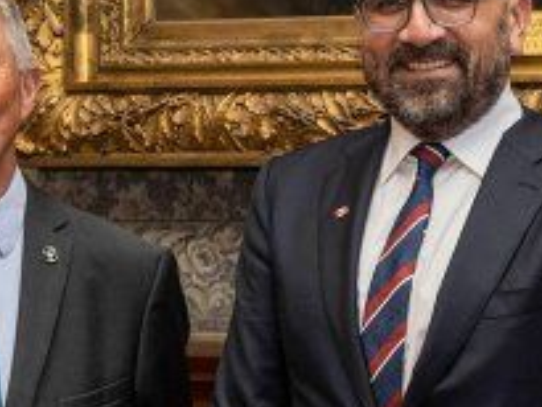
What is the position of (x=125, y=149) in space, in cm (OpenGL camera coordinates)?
(-31, 12, -419)

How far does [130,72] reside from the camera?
4.20m

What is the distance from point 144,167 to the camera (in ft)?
13.8

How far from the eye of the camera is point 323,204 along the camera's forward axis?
8.84 feet

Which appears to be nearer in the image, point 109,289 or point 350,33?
point 109,289

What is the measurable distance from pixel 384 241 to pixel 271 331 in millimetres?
202

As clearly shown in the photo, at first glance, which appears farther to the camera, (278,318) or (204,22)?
(204,22)

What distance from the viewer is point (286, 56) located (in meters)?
4.07

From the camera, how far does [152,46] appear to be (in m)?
4.20

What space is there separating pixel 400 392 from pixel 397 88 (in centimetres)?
40

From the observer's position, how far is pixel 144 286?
2.79m

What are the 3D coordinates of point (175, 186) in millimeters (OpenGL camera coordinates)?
(-208, 38, -4297)

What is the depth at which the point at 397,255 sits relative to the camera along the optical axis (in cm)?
259

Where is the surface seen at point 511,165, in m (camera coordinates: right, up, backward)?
(0.32, 0.05, -2.59)

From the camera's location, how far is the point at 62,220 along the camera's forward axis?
2.80 meters

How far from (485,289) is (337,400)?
0.25 meters

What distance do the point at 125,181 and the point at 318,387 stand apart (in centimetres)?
182

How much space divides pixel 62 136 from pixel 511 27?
1.79 m

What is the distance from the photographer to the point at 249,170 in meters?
4.22

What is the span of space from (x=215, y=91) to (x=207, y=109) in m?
0.05

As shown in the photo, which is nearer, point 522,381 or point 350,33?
point 522,381
